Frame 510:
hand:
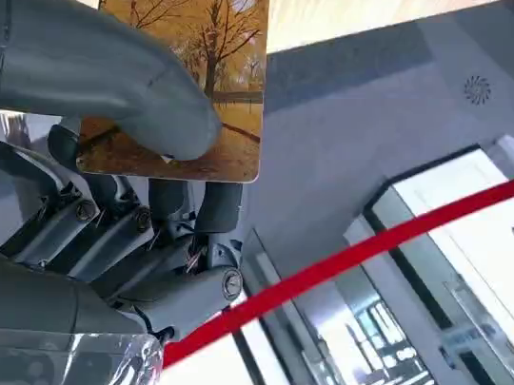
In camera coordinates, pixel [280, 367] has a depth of 3.08m.
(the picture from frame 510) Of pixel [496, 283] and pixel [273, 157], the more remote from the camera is pixel [496, 283].
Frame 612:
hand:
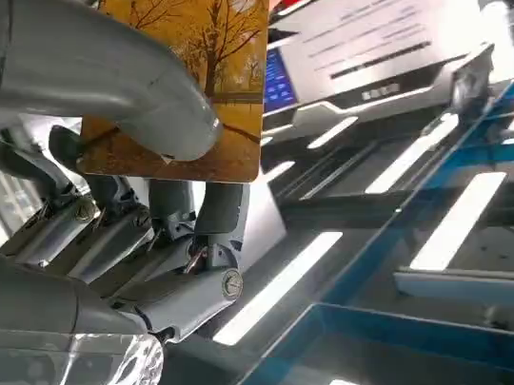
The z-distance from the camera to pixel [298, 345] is 2.44m.
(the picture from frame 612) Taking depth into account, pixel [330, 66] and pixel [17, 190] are 6.41m apart.
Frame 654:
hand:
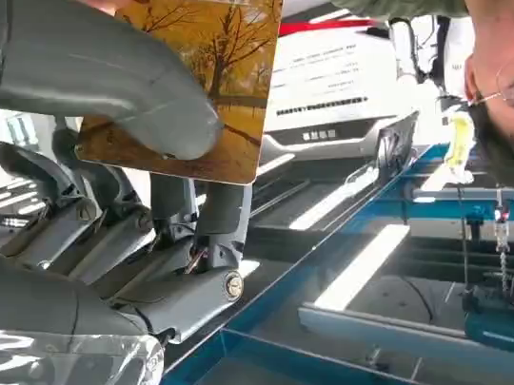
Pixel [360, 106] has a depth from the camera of 7.49m.
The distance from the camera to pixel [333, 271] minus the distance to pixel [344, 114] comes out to -3.78m.
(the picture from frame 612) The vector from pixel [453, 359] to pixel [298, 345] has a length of 0.79m.
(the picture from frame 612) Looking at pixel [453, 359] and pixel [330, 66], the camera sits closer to pixel [453, 359].
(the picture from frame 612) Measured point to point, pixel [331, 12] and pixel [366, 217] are 4.55m apart.
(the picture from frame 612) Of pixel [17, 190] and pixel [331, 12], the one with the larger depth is pixel [331, 12].
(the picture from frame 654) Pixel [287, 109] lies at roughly 8.06m from the camera.
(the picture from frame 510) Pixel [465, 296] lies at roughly 3.05m from the camera.
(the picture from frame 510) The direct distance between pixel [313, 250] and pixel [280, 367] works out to 1.38m.
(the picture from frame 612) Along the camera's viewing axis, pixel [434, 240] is 2.96m out.
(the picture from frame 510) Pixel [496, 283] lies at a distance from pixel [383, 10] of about 3.19m.
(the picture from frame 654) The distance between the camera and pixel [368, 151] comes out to 7.73m.
